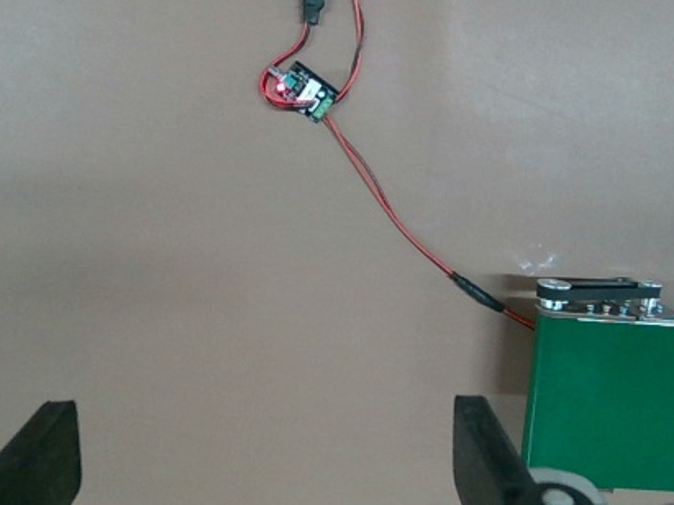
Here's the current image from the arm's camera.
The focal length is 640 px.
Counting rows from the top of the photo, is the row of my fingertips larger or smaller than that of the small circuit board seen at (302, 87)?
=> larger
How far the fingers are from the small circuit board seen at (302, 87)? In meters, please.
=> 0.427 meters
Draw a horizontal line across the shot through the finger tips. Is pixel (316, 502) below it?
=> yes
